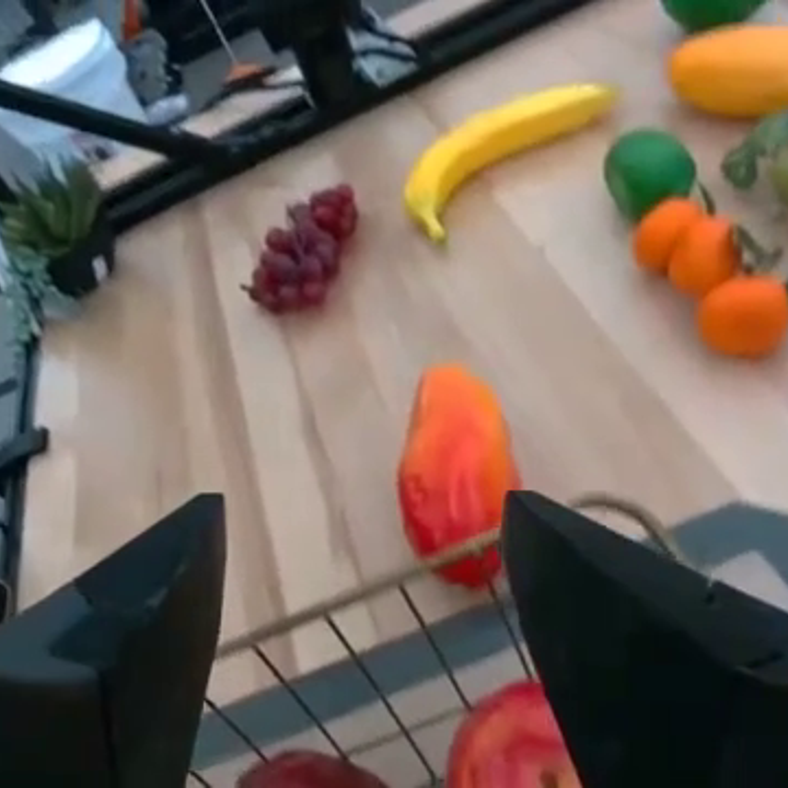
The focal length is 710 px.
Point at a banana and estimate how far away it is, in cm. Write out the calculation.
Pixel: (557, 110)
Edge pixels: (410, 215), (572, 85)
Apparent size = √((572 - 410)² + (215 - 85)²) = 208 px
Real size ≈ 16.9 cm
Depth = focal length × real size / apparent size = 710 × 16.9 / 208 = 57.7 cm
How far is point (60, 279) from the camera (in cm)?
66.0
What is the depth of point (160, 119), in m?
2.58
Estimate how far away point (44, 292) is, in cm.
66.6
